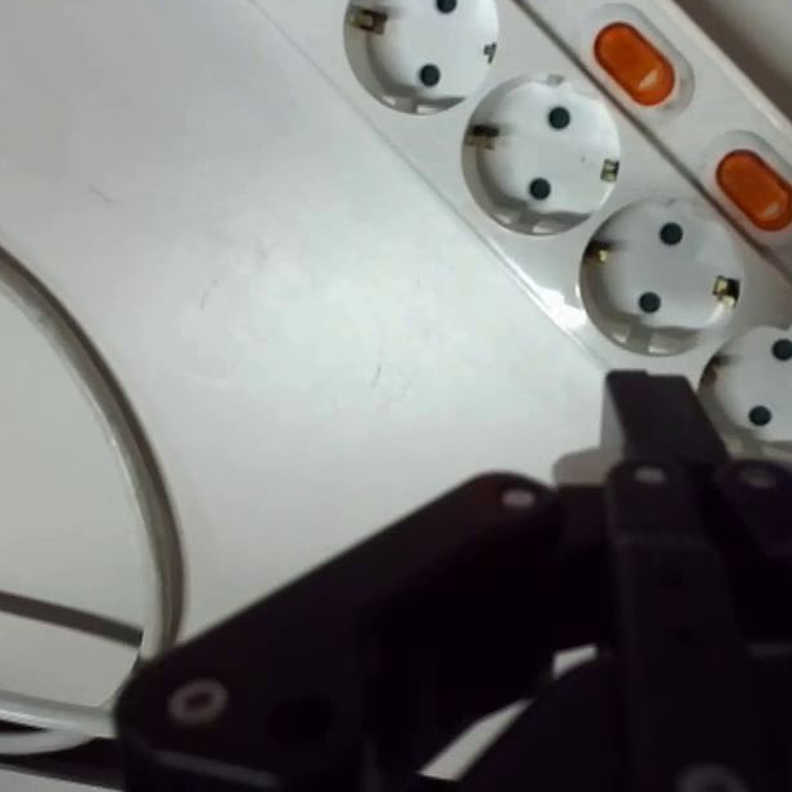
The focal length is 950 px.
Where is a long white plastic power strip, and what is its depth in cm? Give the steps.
Pixel: (698, 246)
Edges: (456, 212), (671, 1)
Size in the image = √((671 - 456)² + (212 - 1)²) = 301 px
Actual size ≈ 7.2 cm
Distance = focal length · actual size / size in the image = 950 · 7.2 / 301 = 22.7 cm
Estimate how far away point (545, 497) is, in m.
0.122
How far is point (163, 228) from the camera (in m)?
0.301
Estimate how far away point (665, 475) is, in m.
0.128
